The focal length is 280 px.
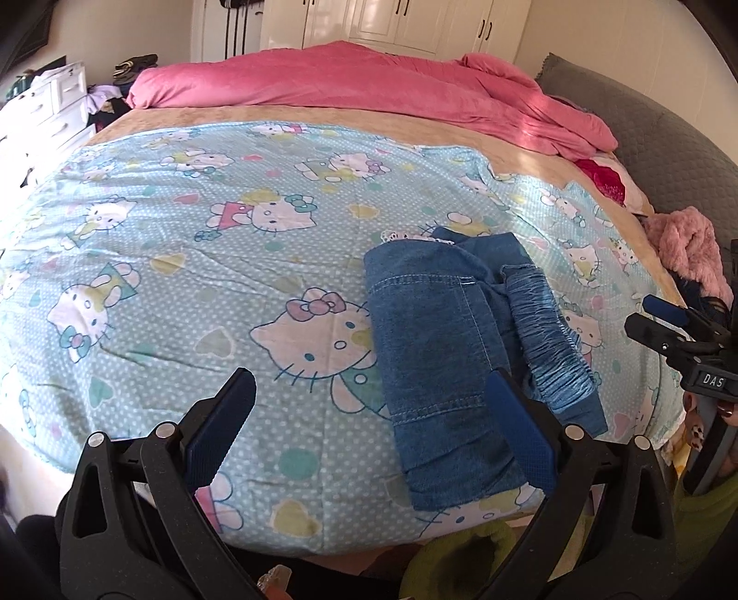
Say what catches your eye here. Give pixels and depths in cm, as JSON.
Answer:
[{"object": "light blue sheet", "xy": [193, 286], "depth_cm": 20.8}, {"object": "blue pants", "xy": [442, 364], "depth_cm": 16.5}]

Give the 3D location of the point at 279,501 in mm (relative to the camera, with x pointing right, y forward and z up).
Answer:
(-53, 129, -122)

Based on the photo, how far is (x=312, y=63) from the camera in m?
0.59

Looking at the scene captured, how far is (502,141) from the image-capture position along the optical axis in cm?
72.7

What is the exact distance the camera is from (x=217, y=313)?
19.7 cm

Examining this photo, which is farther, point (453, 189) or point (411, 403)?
point (453, 189)

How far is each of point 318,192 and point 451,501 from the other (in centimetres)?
33.2

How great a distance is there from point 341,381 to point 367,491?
0.07 meters

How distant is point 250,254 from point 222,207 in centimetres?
9.2

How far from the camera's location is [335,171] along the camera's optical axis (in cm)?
36.5

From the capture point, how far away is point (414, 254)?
0.701 feet

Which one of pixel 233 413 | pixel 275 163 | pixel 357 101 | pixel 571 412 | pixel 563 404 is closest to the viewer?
pixel 233 413

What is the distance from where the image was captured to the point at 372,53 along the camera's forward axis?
80.6cm

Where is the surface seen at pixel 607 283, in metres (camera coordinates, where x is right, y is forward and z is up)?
(0.366, 0.321, 0.017)

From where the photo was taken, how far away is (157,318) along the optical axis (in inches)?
7.10

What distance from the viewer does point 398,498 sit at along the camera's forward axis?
0.14 meters

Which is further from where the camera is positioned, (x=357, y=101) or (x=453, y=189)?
(x=357, y=101)

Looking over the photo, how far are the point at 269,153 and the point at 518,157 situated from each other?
65.5 cm
